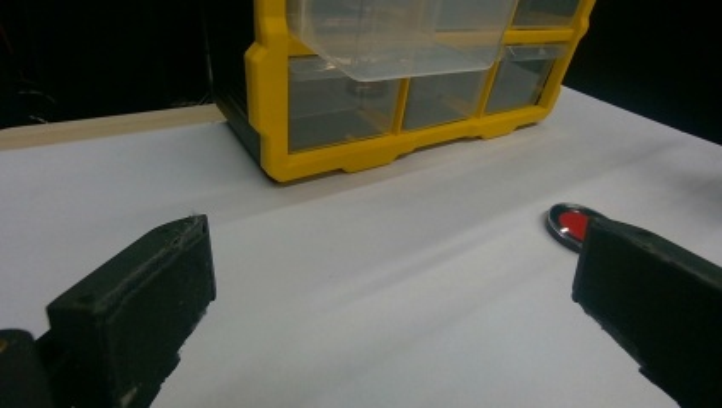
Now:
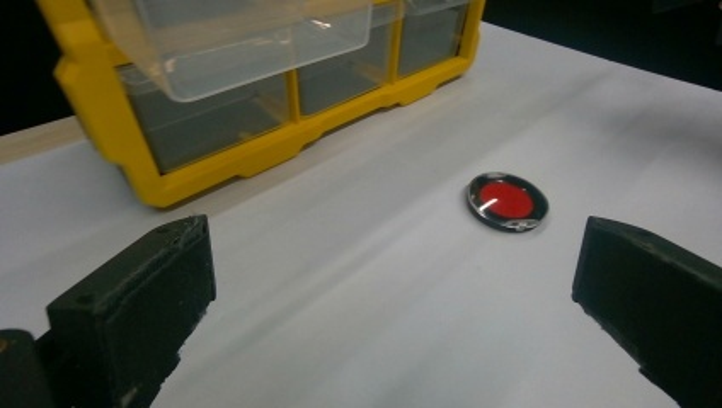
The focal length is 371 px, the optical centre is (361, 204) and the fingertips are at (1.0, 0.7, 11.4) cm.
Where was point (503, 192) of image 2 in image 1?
[579, 221]
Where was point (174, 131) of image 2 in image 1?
[306, 120]
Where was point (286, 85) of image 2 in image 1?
[396, 102]
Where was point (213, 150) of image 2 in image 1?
[327, 143]
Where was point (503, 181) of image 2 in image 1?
[579, 212]
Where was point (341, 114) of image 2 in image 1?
[433, 135]
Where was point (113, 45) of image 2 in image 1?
[295, 39]
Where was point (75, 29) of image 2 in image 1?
[274, 22]
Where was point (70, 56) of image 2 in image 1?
[263, 42]
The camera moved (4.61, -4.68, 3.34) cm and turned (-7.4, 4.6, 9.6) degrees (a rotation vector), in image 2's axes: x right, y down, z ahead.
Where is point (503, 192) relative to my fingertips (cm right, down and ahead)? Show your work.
Same point in image 1: (579, 221)
Lens distortion: small
With the camera's turn undone = (579, 221) rotated by (7.4, -4.6, -9.6) degrees = (538, 140)
Disparity in y = 140 - 192 = -52 px
Pixels from centre = 140 - 204 = -64 px
Depth = (focal length · move down - pixels from centre · move ahead) / disparity = (371 · (-4.68) - (-64) · 3.34) / (-52) = (-1736.28 - (-213.76)) / (-52) = -1522.52 / (-52) = 29.3 cm
Right of the camera ≈ 11.4 cm
Down from the camera ≈ -0.9 cm
From the fingertips = (right, down, depth) - fingertips = (11.4, -0.9, 29.3) - (1.0, 0.7, 11.4) = (10.4, -1.6, 17.9) cm
Between the fingers? no
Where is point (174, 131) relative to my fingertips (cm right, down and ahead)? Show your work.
Same point in image 1: (306, 120)
Lens distortion: small
With the camera's turn undone = (306, 120) rotated by (7.4, -4.6, -9.6) degrees = (254, 80)
Disparity in x = 254 - 174 = 80 px
Pixels from centre = 254 - 361 = -107 px
Depth = (focal length · move right - pixels from centre · move ahead) / disparity = (371 · 4.61 - (-107) · 3.34) / 80 = (1710.31 - (-357.38)) / 80 = 2067.69 / 80 = 25.8 cm
Right of the camera = (x - centre x) · depth / focal length = (174 - 361) · 25.8 / 371 = -13.0 cm
Down from the camera = (y - centre y) · depth / focal length = (131 - 204) · 25.8 / 371 = -5.1 cm
From the fingertips = (right, down, depth) - fingertips = (-13.0, -5.1, 25.8) - (1.0, 0.7, 11.4) = (-14.0, -5.8, 14.4) cm
Between the fingers? no
